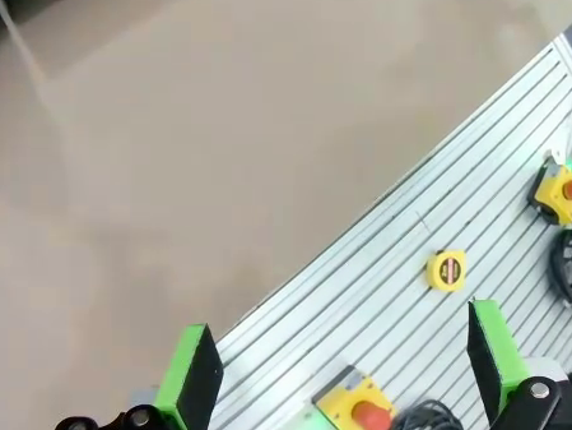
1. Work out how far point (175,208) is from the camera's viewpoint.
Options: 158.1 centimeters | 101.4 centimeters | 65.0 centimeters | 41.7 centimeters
41.7 centimeters
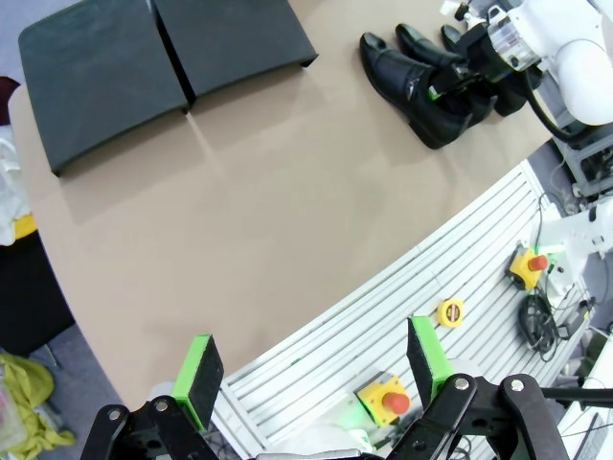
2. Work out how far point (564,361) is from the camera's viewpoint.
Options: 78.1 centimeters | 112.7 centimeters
78.1 centimeters
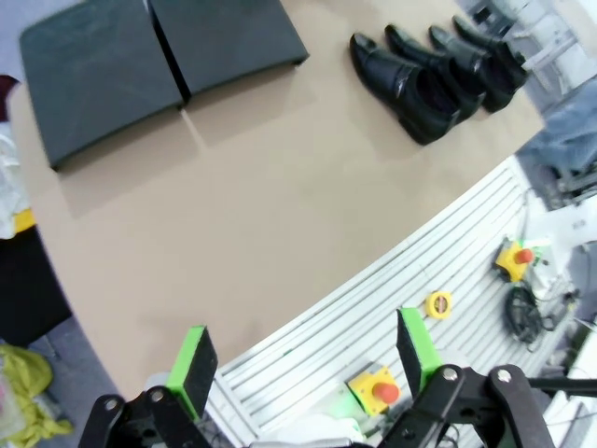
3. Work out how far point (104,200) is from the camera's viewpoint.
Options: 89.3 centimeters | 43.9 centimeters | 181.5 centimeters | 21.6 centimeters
43.9 centimeters
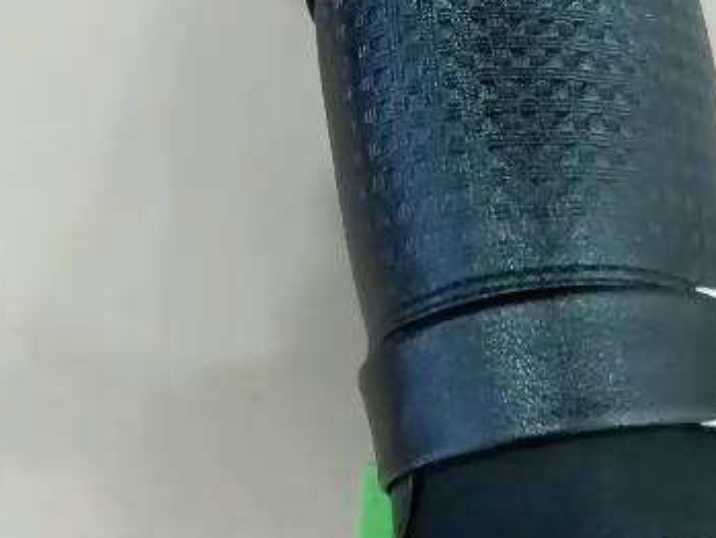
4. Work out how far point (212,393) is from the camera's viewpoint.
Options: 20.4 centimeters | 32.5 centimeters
20.4 centimeters
